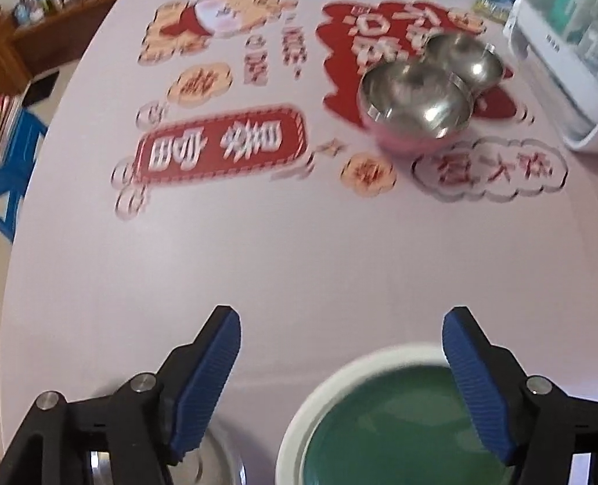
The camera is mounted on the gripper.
lens-to-point 579,89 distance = 30.5 cm
nearest pick (point 581,120, point 74,415) = point 74,415
point 534,399 to point 581,120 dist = 44.1 cm
depth to point 534,399 = 6.7 cm
camera depth of point 263,376 = 29.8 cm
point 74,415 to point 380,452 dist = 22.5 cm
viewer distance to point 380,452 = 22.8 cm
